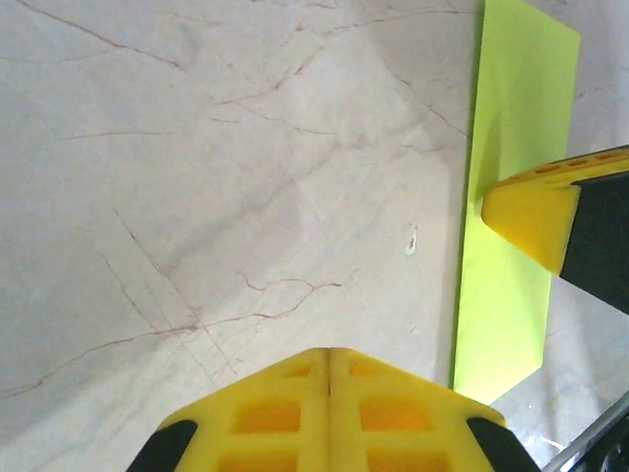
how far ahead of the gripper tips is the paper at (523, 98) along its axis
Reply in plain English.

142 mm in the pointing direction.

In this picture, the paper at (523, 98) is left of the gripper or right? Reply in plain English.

Pretty sure it's right.

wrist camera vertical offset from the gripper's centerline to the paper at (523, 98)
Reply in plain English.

29 mm up in the wrist view.

